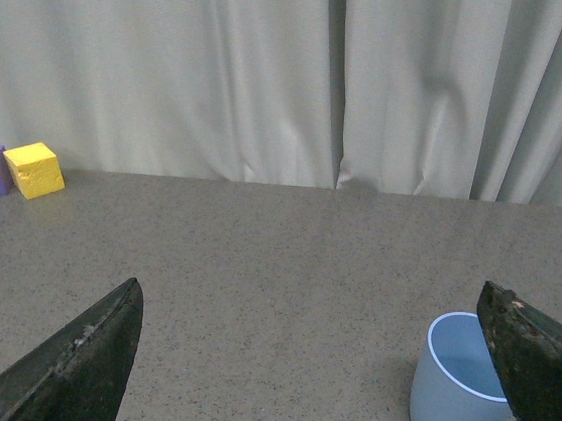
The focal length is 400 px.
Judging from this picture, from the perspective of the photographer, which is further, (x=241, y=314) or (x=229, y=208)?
(x=229, y=208)

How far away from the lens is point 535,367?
0.077 m

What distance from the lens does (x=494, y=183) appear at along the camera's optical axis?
0.686 m

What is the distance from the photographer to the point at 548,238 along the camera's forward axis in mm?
617

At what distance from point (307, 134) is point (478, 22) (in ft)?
0.912

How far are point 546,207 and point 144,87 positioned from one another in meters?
0.700

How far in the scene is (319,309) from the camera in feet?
1.490

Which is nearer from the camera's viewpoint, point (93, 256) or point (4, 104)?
point (93, 256)

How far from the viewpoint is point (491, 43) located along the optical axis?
1.827 ft

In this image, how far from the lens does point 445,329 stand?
327mm

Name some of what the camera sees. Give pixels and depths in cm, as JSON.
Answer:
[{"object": "blue cup", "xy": [458, 397], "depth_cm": 27.6}]

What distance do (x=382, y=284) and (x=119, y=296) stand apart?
449 mm

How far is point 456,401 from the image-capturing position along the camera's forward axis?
0.280 metres

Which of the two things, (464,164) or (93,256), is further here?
(464,164)

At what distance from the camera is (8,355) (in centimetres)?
37.4

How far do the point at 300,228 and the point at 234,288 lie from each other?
161 mm

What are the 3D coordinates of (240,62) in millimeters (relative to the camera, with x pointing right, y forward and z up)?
(-59, 590, 216)

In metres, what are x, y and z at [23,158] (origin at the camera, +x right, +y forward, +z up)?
(-0.391, 0.600, 0.080)
